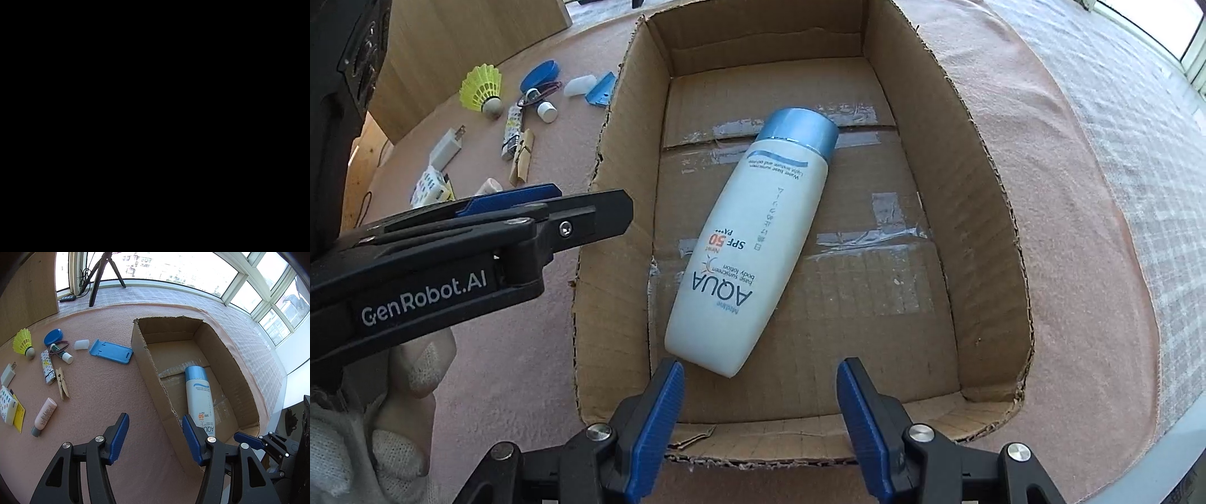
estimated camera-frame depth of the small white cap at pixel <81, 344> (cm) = 18.7
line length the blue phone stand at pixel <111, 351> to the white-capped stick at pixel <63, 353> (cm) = 9.6
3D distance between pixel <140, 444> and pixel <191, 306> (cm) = 46.4
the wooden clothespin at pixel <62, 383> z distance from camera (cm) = 14.8
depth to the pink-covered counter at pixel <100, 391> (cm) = 17.3
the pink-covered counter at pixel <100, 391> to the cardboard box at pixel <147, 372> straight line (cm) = 8.0
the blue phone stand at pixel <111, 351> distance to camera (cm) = 20.3
